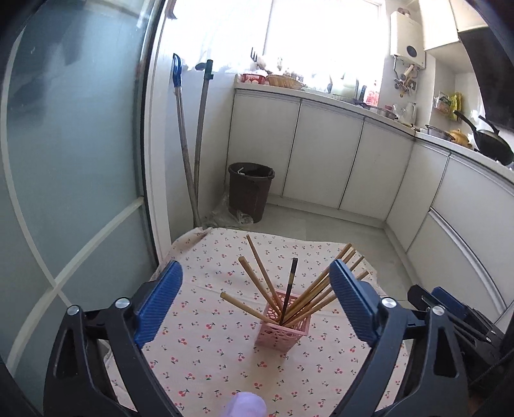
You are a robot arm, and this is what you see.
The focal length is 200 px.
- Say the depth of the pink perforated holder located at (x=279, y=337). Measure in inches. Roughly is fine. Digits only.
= 11
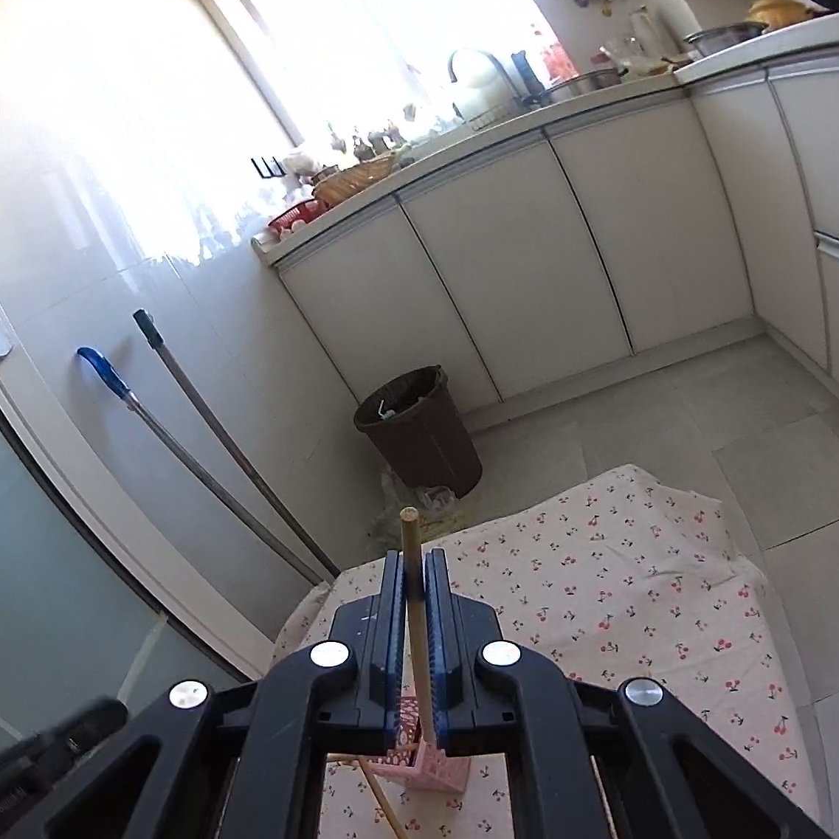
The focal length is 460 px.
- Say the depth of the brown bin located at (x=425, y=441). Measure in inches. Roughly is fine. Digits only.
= 43
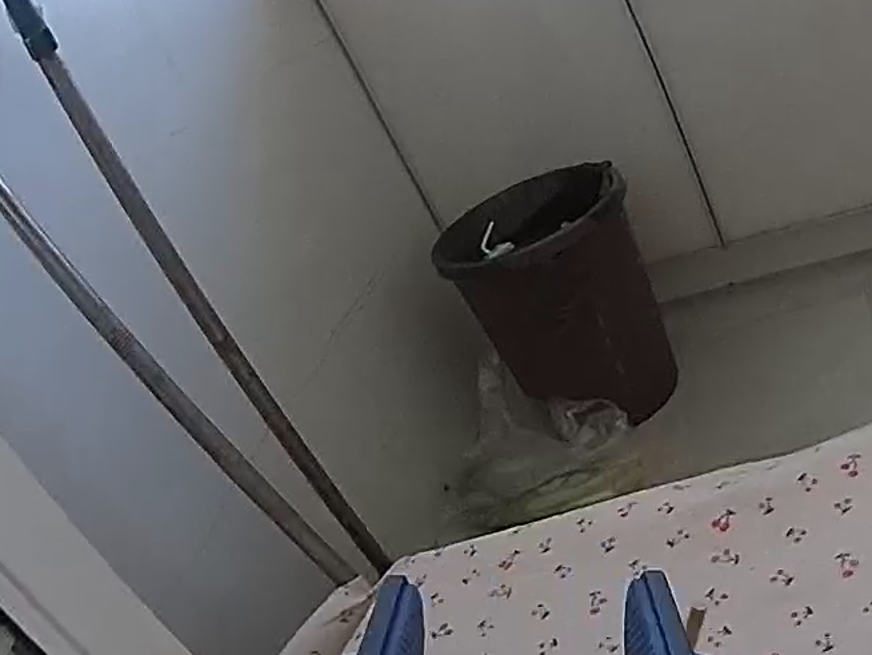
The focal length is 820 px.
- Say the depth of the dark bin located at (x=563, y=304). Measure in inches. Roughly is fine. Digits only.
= 38
